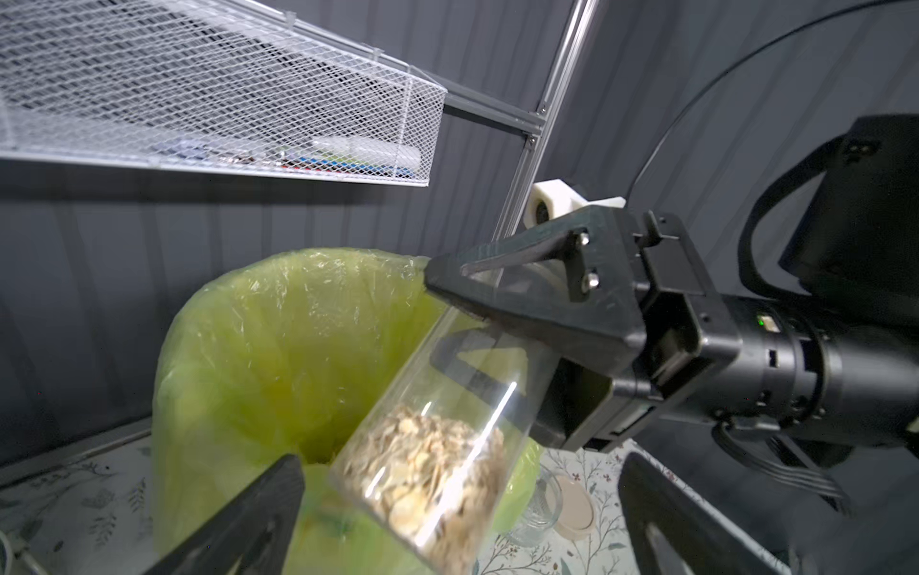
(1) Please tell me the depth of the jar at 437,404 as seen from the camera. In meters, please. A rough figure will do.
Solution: 0.10m
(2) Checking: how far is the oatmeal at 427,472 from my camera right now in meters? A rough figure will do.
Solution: 0.09m
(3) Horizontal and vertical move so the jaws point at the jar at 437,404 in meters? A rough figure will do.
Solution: left: 0.01m, then up: 0.01m
